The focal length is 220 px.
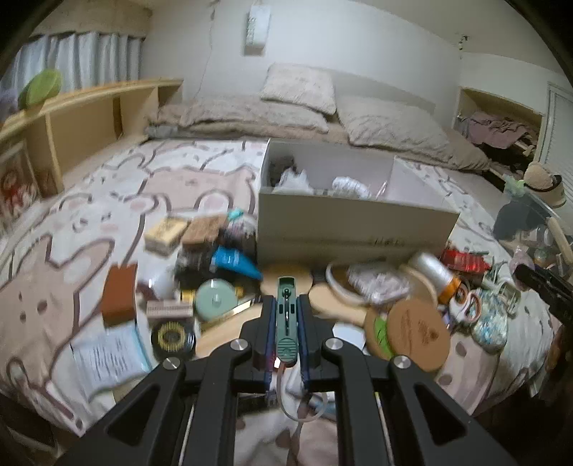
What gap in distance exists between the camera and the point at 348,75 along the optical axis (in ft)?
3.35

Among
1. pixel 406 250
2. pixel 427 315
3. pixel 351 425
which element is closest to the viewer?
pixel 351 425

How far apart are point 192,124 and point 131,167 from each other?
0.38 m

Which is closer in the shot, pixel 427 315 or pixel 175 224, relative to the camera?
pixel 427 315

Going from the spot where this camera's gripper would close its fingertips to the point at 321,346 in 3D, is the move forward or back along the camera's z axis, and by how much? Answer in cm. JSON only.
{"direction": "back", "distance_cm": 5.2}

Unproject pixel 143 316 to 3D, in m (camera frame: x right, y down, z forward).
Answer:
(-0.167, 0.084, 0.213)

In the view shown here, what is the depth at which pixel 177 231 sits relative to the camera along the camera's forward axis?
1.036 ft

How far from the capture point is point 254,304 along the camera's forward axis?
23.2 centimetres

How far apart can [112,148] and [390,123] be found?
1332 mm

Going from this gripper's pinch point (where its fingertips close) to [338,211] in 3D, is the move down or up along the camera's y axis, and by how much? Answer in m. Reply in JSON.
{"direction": "up", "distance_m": 0.076}

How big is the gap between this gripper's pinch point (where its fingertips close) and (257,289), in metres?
0.15

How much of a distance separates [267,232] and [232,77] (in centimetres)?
128.8

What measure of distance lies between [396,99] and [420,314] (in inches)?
59.33

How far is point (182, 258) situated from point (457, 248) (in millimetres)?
548

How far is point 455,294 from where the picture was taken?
242mm

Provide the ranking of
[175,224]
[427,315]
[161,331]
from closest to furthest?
1. [161,331]
2. [427,315]
3. [175,224]

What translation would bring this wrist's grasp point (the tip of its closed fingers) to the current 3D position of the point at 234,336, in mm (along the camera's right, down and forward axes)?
(-48, 53, 65)

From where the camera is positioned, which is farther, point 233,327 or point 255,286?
point 255,286

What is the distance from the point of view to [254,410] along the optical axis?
0.524ft

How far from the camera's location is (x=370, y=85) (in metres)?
1.05

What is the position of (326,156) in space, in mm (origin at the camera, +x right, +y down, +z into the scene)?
(95, -201, 462)

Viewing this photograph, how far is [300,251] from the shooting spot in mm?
293

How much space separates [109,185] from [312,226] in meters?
0.57

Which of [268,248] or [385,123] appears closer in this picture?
[268,248]

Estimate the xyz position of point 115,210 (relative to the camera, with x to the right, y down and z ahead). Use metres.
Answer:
(-0.368, -0.078, 0.374)

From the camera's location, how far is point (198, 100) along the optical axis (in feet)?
2.70

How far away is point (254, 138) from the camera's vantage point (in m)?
0.86
